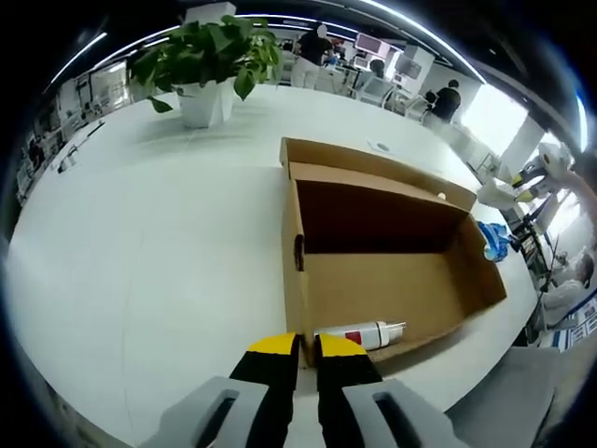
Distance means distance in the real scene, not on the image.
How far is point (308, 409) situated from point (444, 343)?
203 mm

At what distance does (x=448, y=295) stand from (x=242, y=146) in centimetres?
45.9

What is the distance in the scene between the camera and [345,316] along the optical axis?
0.199 metres

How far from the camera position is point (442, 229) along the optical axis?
263 mm

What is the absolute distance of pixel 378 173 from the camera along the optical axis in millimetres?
339

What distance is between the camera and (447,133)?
2.453m

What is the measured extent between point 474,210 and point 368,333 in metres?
0.579

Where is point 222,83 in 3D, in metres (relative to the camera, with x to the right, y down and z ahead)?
(-0.183, -0.341, 0.286)

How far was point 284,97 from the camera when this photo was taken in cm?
59.1

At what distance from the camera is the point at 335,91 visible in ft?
7.348

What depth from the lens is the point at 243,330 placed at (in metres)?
0.174

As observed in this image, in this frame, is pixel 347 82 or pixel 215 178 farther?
pixel 347 82

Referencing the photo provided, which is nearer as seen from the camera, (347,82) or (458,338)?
(458,338)

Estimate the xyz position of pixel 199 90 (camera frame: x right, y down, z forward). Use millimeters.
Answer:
(-231, -324, 272)

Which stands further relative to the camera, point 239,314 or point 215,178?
point 215,178

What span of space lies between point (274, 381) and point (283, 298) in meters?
0.141

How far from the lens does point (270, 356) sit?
0.261ft
